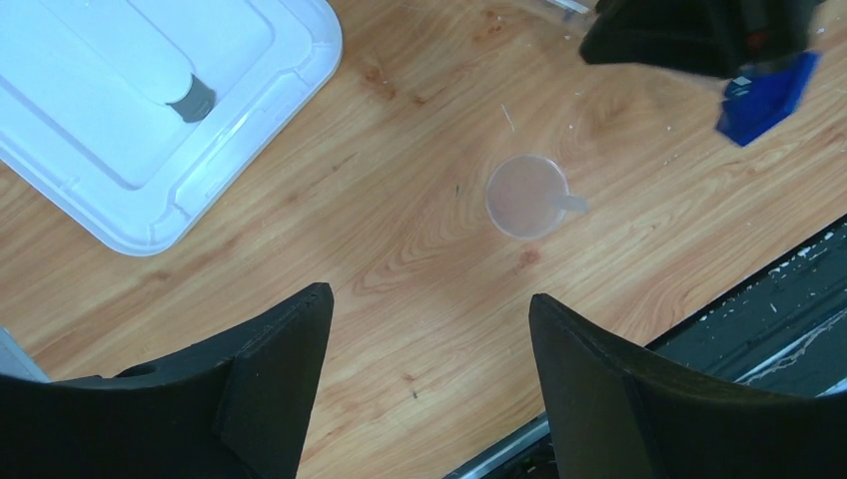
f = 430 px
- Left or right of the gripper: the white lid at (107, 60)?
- Left.
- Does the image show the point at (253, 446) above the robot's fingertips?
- No.
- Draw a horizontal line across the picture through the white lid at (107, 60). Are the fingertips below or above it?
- Below.
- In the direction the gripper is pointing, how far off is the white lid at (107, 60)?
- About 19.1 cm.
